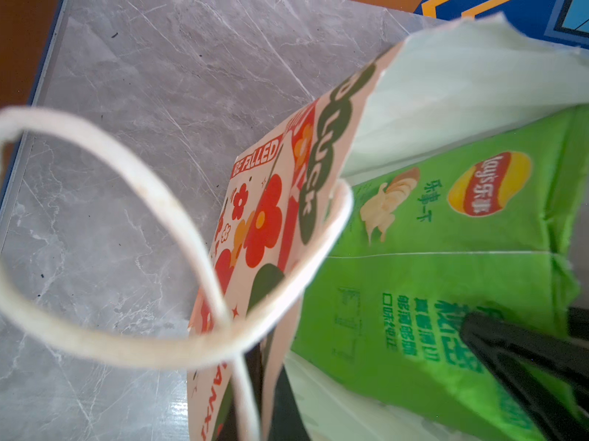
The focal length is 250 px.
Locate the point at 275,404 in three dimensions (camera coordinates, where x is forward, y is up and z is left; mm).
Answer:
(66, -45, 5)

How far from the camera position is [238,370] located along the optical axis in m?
0.077

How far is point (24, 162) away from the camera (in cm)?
28.0

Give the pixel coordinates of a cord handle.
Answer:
[71,236]

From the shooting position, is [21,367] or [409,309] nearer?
[409,309]

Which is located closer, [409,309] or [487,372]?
[487,372]

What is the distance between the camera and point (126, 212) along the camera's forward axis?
30.0 cm

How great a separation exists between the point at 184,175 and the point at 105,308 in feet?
0.602

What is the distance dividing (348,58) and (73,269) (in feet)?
1.664

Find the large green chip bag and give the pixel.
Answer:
[434,267]

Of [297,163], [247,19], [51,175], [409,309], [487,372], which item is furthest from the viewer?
[247,19]

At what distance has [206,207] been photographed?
328 mm

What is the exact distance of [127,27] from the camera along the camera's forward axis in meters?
0.349

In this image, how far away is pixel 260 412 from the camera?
0.069m

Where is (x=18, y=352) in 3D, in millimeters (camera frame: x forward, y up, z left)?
(246, -142, 314)

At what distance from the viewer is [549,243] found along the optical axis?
0.129 m

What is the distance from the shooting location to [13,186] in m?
0.272

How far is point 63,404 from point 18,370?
0.063 metres

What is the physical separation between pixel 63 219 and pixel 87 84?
186 mm
